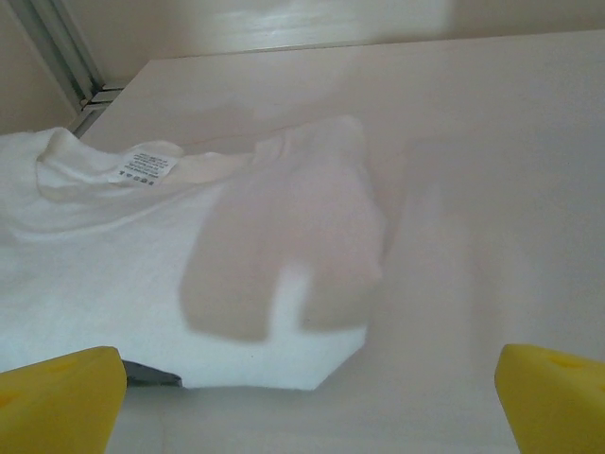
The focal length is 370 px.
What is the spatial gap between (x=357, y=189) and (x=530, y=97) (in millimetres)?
224

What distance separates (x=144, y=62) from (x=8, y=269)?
34.8 centimetres

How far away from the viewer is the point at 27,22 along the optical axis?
0.378 m

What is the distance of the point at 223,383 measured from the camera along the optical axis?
0.468 ft

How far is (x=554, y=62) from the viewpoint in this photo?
32.7 cm

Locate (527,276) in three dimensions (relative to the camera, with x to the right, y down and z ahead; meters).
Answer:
(0.113, 0.025, 0.185)

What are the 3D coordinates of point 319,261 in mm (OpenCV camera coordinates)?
(6, 13, 138)

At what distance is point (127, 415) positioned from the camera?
0.159 meters

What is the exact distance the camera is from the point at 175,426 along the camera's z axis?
0.154 metres

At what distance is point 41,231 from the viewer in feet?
0.594

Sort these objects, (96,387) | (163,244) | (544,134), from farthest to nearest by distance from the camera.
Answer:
(544,134), (163,244), (96,387)

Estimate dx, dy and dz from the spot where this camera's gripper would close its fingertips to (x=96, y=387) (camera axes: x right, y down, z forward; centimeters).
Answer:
(-4.9, 0.2, -0.9)

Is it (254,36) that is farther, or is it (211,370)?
(254,36)

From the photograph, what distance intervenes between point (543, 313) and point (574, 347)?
1.8 centimetres

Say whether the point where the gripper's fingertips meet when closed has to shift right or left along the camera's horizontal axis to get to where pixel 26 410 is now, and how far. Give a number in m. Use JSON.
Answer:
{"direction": "left", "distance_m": 0.050}

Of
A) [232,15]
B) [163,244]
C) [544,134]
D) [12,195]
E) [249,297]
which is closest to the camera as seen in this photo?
[249,297]

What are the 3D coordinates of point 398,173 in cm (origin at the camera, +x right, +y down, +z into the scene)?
(6.4, -3.5, 24.9)

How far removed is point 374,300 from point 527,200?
0.116m

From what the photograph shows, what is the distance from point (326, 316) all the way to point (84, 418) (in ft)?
0.256

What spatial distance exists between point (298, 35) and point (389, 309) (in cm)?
33.5

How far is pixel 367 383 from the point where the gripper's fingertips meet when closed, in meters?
0.076

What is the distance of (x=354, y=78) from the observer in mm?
348

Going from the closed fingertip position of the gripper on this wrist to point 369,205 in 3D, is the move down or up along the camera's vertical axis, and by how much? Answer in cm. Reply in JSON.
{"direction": "up", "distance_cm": 4.4}

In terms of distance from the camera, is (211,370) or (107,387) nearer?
(107,387)

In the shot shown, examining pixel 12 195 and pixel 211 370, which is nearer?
pixel 211 370

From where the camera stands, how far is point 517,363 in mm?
85

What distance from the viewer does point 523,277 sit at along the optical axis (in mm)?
184
